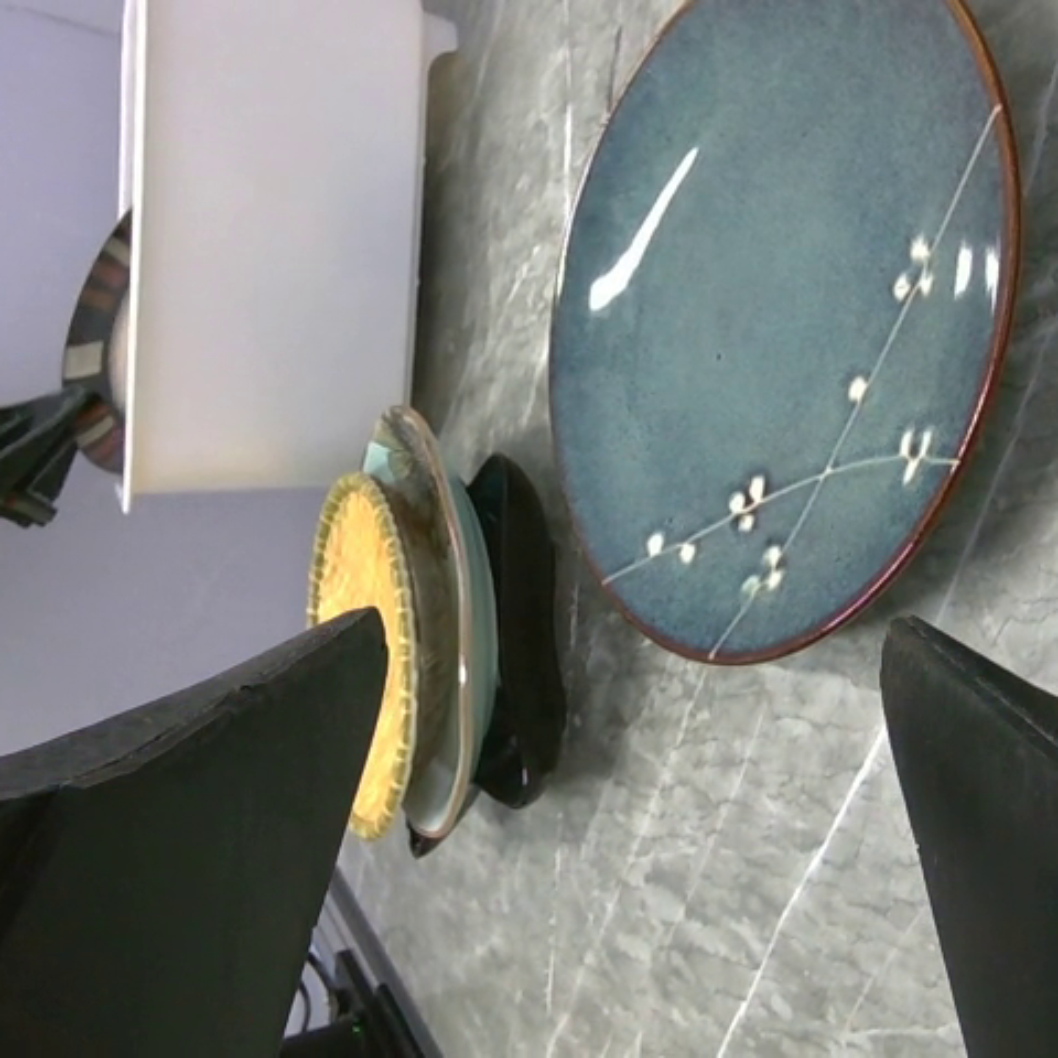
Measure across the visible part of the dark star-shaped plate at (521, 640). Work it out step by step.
True size: about 14.1 cm
Edge pixels: (514, 463), (520, 807)
Size in the image = sqrt((520 - 514)^2 + (807 - 463)^2) = 344 px
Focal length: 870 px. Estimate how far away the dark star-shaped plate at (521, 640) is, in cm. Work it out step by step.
Depth = focal length * true size / size in the image = 870 * 14.1 / 344 = 35.7 cm
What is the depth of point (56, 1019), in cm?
7.3
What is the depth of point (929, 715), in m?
0.121
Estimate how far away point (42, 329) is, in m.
0.713
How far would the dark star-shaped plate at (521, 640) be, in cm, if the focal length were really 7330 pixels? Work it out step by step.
Depth = focal length * true size / size in the image = 7330 * 14.1 / 344 = 300.4 cm
